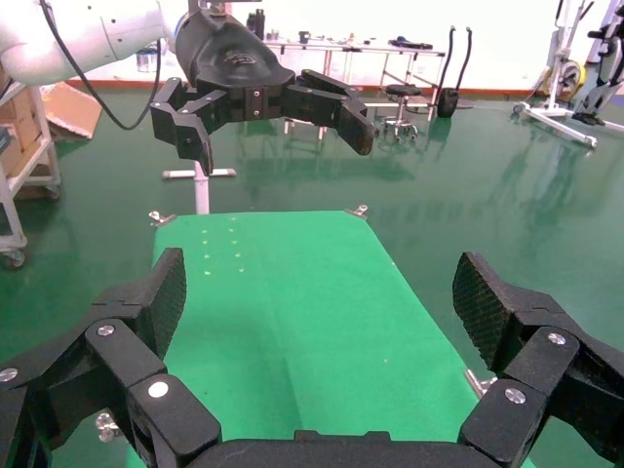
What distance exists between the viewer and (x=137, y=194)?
2.510 m

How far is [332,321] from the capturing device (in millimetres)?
871

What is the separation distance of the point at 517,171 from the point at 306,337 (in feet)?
10.137

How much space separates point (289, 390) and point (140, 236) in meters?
1.666

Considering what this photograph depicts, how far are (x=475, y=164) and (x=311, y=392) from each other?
3.133m

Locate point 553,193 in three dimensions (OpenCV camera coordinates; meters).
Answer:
(1.708, -0.287, 3.066)

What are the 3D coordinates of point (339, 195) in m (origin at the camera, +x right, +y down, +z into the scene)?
(0.187, -0.264, 2.937)

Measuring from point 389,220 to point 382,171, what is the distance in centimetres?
76.2

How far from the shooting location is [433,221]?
2683 mm

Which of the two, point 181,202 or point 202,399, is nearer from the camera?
point 202,399

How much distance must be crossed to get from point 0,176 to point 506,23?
4.798 metres

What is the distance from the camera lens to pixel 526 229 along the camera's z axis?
8.683 ft

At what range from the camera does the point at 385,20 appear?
14.071ft

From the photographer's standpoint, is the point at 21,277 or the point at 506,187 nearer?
the point at 21,277

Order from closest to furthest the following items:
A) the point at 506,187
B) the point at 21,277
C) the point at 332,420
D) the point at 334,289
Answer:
the point at 332,420 < the point at 334,289 < the point at 21,277 < the point at 506,187

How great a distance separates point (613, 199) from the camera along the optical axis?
301.9cm

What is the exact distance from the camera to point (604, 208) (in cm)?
290.5

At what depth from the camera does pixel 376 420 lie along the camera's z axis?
679 millimetres

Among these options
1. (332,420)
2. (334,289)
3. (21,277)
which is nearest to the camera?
(332,420)

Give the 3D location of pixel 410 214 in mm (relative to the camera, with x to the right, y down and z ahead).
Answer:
(627, -121, 2737)

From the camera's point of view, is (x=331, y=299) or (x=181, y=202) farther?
(x=181, y=202)

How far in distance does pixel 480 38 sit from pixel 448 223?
9.579 ft

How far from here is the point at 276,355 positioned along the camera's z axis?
0.791m
